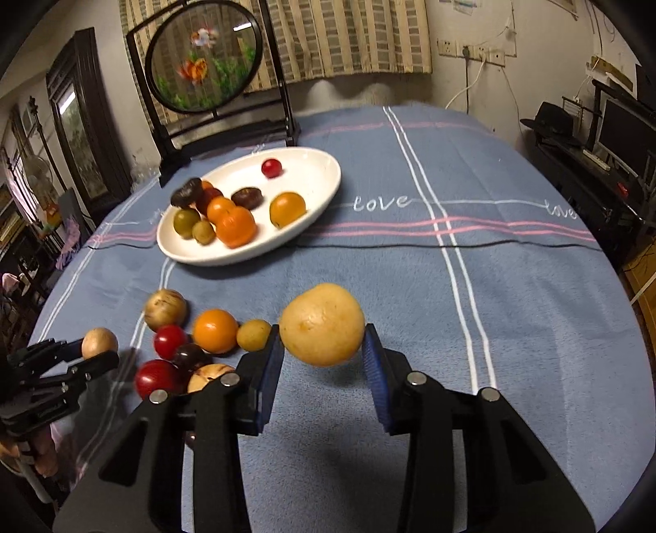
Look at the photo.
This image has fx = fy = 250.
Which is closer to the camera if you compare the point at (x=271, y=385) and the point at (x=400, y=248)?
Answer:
The point at (x=271, y=385) is nearer.
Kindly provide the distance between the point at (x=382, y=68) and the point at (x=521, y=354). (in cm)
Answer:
Straight line: 99.5 cm.
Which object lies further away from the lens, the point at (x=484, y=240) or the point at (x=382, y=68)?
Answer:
The point at (x=382, y=68) is more distant.
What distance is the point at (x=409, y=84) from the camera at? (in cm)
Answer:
Somewhere near 84.7 cm.
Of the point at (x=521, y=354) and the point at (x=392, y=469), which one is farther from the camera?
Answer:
Probably the point at (x=521, y=354).
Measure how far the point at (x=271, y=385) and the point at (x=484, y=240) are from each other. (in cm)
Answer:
approx 22.2 cm
